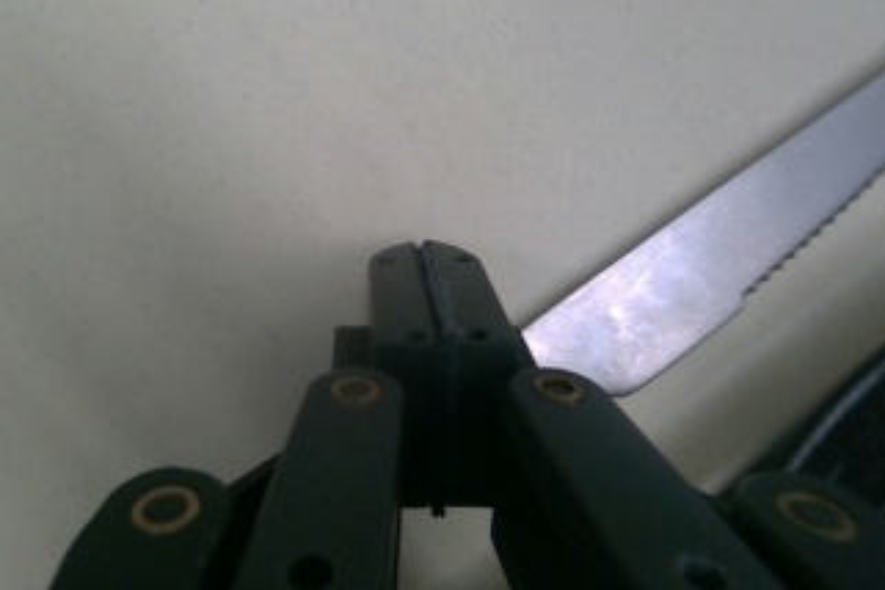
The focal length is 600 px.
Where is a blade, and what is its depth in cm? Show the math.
Pixel: (665, 293)
Opposite edges: (732, 184), (785, 257)
Span in the image = sqrt((785 - 732)^2 + (257 - 184)^2) = 90 px
Physical span ≈ 1.3 cm
Depth = focal length * physical span / span in the image = 600 * 1.3 / 90 = 8.7 cm
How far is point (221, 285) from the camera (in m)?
0.12
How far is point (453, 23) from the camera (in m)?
0.11
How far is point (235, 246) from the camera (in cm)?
11.6
